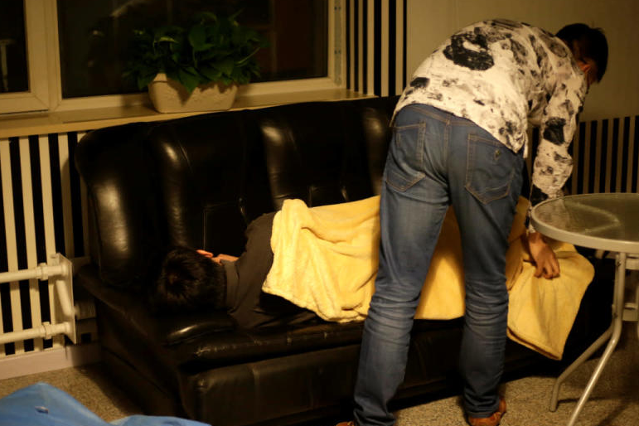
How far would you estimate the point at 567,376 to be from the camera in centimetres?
259

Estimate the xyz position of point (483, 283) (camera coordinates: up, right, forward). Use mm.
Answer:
(-188, 435, 2336)

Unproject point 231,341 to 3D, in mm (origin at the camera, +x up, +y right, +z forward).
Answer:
(-330, -226, 2275)

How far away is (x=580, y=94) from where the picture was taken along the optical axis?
2.42 meters

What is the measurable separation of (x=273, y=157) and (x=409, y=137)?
73 cm

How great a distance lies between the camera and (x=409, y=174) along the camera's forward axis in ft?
7.20

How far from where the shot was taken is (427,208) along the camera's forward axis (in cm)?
221

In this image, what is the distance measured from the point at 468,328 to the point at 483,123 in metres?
0.59

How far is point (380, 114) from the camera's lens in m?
3.03

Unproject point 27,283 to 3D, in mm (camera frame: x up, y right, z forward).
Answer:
(-239, -985, 2987)

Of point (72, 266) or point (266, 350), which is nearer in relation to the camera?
point (266, 350)

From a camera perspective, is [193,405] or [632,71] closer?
[193,405]

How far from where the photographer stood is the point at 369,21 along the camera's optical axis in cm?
350

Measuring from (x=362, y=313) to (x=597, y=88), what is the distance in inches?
85.5

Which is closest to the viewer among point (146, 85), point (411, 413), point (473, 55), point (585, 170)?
point (473, 55)

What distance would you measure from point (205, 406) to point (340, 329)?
429 millimetres

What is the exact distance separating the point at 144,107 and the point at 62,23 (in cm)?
40

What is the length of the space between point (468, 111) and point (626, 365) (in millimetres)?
1287

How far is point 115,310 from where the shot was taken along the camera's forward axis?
8.53 ft

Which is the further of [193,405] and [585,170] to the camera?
[585,170]

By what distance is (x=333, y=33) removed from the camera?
142 inches

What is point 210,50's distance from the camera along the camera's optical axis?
10.0 feet

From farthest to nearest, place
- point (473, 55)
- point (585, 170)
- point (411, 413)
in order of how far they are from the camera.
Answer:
point (585, 170) → point (411, 413) → point (473, 55)
